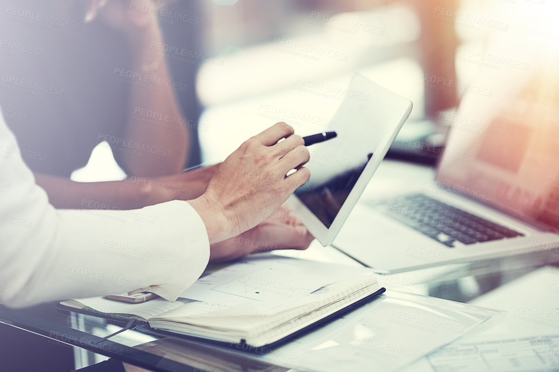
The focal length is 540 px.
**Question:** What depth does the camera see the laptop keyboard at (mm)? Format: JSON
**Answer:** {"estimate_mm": 571}

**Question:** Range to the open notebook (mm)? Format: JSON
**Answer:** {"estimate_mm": 408}

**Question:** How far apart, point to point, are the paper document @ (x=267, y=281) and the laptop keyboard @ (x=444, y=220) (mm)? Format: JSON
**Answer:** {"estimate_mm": 226}

